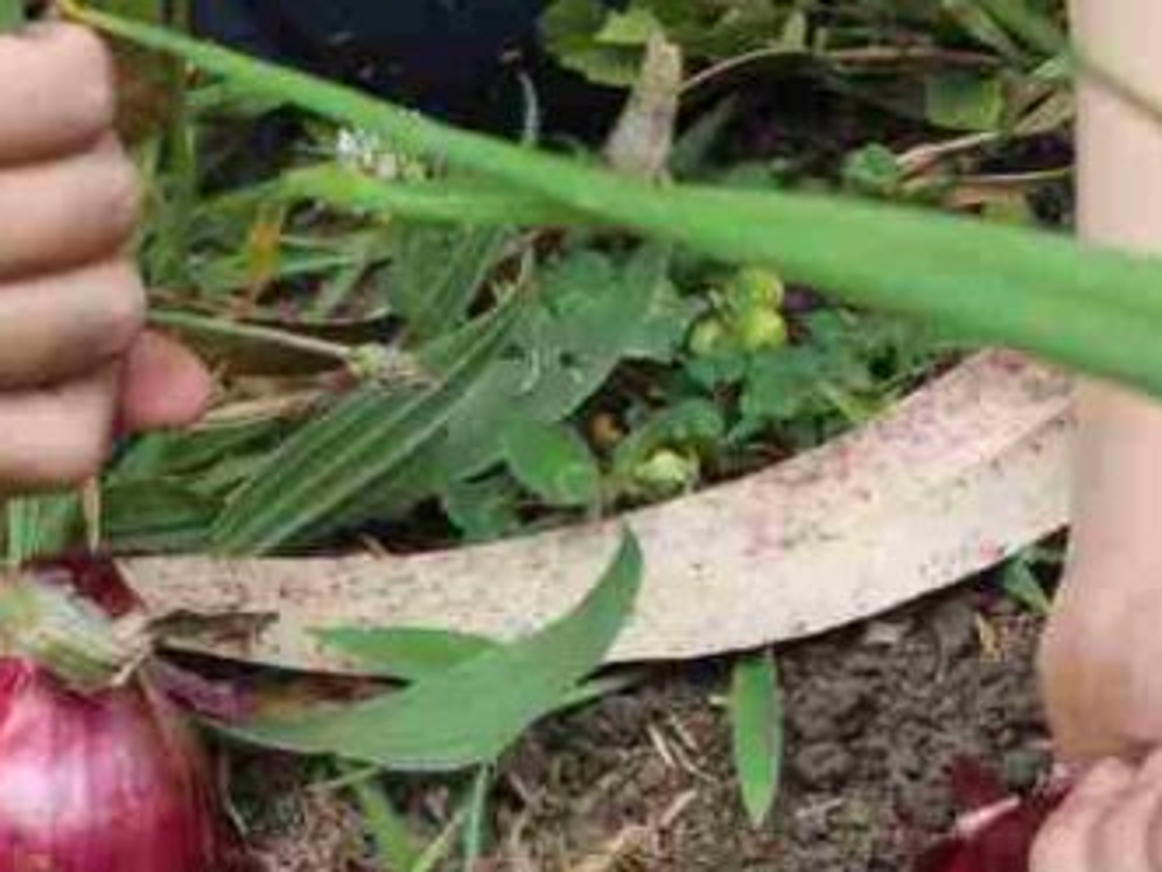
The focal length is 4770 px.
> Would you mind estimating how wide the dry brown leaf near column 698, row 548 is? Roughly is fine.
about 3 cm
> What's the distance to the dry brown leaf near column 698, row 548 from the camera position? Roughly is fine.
about 86 cm
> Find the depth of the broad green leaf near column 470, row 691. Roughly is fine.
about 82 cm
